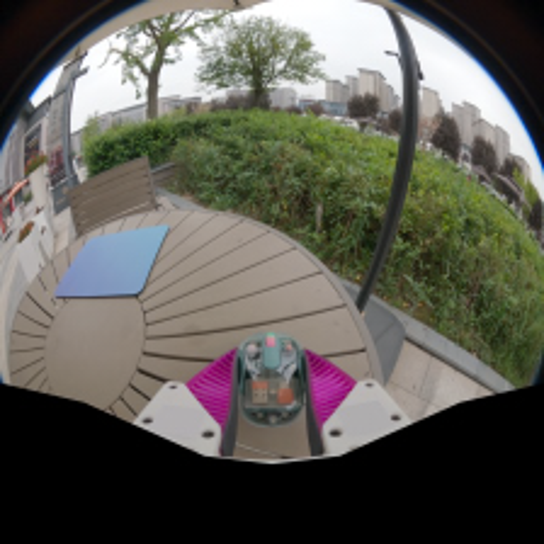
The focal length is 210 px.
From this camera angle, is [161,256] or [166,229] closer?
[161,256]

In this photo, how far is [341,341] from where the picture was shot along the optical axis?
0.240 meters

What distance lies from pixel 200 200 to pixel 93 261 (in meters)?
2.155

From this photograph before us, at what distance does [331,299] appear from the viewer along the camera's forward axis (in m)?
0.291

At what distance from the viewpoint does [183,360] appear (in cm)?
21.6

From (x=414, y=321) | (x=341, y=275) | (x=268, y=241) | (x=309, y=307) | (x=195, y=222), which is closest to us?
(x=309, y=307)

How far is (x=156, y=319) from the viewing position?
0.254 m

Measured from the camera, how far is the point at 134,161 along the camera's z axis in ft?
2.540

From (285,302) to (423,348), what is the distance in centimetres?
124.9

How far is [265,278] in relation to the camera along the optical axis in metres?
0.320

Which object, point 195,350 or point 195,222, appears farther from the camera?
point 195,222

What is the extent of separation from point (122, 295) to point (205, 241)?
18.6 centimetres

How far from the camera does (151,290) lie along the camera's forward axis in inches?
11.52

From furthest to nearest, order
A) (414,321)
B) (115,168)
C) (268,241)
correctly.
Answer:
(414,321)
(115,168)
(268,241)

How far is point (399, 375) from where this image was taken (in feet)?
2.957

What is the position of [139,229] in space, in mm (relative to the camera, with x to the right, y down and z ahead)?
(-312, -98, 422)

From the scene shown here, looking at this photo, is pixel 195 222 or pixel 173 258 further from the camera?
pixel 195 222

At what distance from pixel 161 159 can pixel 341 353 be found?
3.639m

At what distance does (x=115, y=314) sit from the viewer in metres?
0.250

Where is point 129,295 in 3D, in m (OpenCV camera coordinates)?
(-0.223, 0.037, 0.277)

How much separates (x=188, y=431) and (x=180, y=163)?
9.789ft

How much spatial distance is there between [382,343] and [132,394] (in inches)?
41.22

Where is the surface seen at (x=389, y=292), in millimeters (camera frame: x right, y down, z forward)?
(784, 142, 1264)
